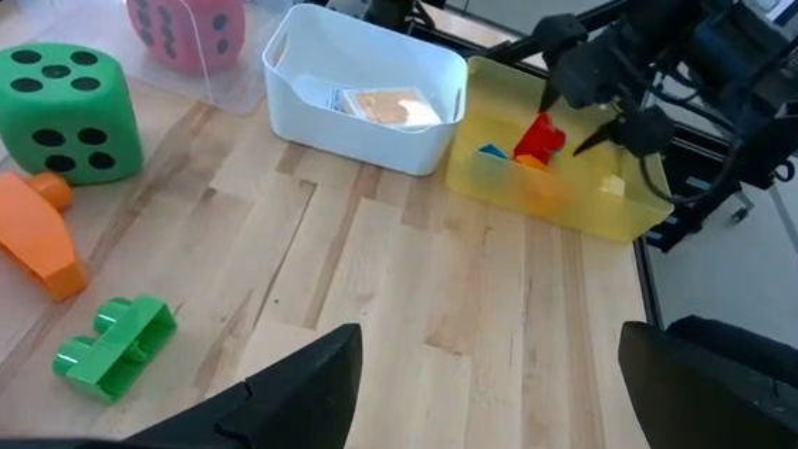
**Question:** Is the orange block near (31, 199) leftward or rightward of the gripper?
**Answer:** left

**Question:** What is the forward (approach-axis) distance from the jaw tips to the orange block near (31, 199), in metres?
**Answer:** 0.217

